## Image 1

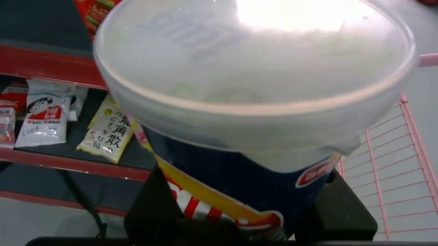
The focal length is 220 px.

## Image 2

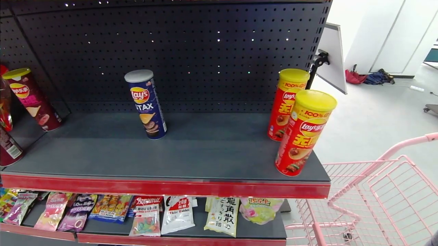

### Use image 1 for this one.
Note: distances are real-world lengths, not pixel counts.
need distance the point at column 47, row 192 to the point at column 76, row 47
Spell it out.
Thirty-eight inches

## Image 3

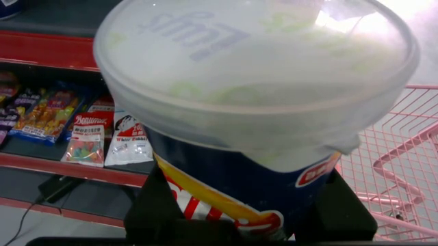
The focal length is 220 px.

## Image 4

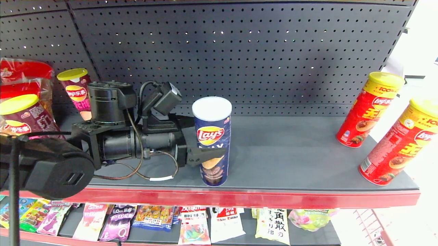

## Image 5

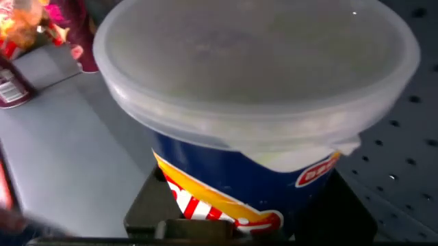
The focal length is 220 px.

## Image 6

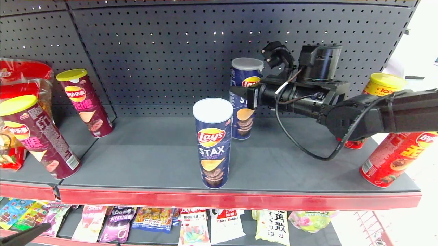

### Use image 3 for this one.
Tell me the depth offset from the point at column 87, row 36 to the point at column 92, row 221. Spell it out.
Twenty-seven inches

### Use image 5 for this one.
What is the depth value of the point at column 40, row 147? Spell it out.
Fourteen inches

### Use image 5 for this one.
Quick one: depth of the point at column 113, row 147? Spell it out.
Thirteen inches

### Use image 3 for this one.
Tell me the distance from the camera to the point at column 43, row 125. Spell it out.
Twenty-seven inches

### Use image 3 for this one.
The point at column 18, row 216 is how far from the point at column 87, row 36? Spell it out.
Forty-four inches

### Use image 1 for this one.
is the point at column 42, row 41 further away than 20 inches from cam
No

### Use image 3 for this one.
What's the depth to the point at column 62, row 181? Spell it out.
Thirty-nine inches

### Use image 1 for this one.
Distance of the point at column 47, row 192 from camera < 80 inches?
Yes

